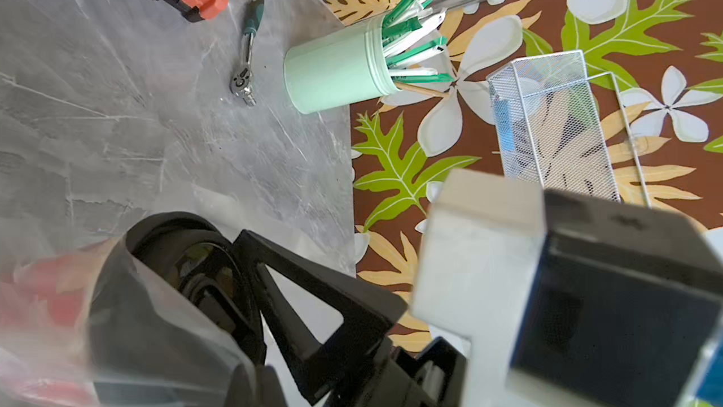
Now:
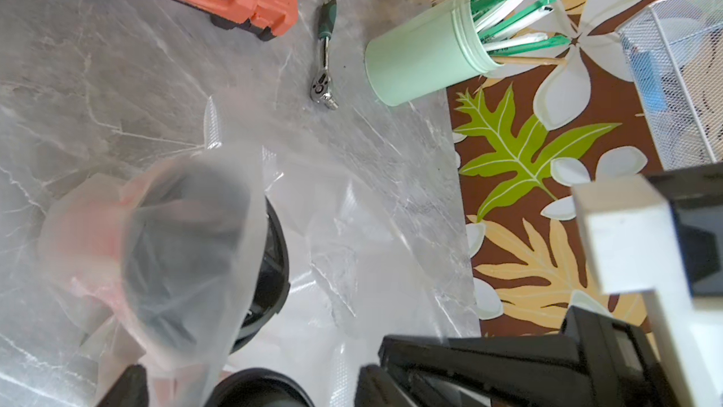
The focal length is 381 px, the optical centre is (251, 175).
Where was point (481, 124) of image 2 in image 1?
[374, 144]
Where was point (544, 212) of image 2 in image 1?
[418, 227]
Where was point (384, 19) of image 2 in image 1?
[304, 33]
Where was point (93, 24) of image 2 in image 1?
out of view
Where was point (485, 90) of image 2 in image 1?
[381, 114]
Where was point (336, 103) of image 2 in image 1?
[254, 100]
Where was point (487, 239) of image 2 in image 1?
[370, 248]
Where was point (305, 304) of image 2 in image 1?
hidden
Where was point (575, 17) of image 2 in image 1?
[456, 64]
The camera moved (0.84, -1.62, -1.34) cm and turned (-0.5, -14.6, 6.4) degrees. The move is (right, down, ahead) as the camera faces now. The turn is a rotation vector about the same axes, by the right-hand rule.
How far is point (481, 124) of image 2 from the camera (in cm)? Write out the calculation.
In image 1: (374, 144)
Lens distortion: small
Corrected for the turn = (374, 144) rotated by (0.5, 14.6, -6.4) degrees = (488, 115)
Disparity in y = 115 - 124 = -9 px, too small to triangulate
Depth: about 72.8 cm
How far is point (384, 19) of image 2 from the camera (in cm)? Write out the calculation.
In image 1: (304, 33)
Lens distortion: small, but non-square pixels can throw off triangulation
Depth: about 63.3 cm
